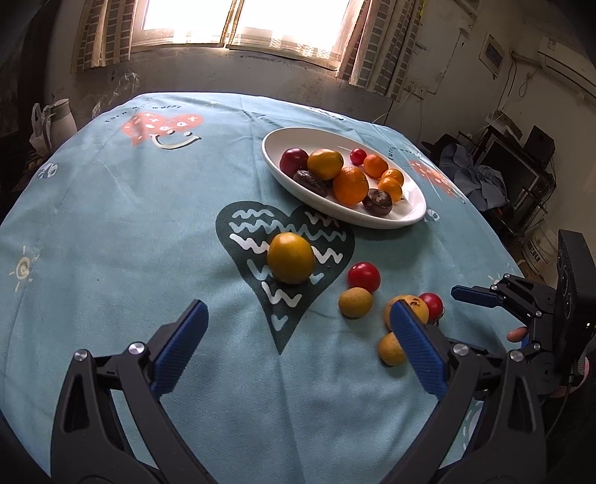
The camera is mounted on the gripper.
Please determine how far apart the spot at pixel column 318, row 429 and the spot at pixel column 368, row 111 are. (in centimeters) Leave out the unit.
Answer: 130.7
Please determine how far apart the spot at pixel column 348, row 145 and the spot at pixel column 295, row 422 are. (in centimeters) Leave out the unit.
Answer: 42.6
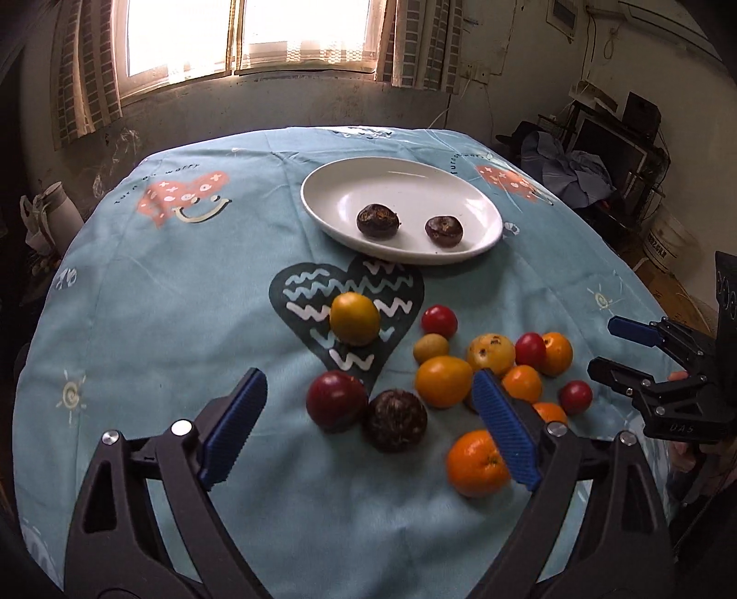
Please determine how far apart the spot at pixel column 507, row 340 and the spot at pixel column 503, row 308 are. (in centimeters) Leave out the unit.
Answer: 6.9
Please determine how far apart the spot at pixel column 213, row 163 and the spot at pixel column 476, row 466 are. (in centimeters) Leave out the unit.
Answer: 53.1
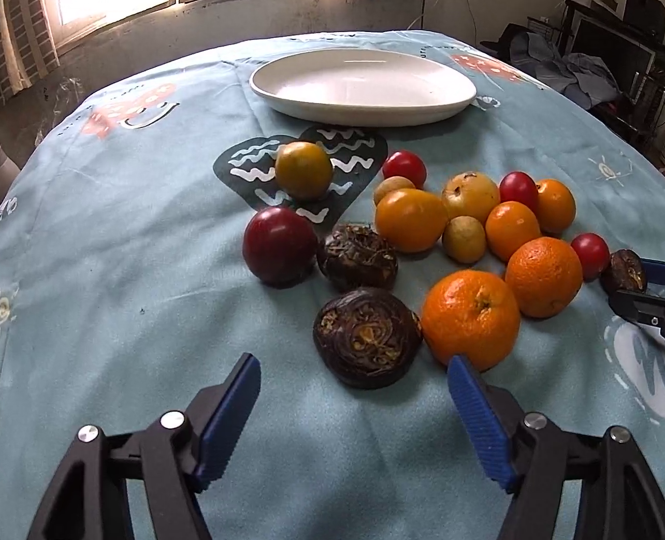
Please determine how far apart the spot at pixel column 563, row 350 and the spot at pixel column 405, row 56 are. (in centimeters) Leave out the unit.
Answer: 42.6
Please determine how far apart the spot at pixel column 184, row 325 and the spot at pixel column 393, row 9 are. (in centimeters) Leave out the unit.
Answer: 130.8
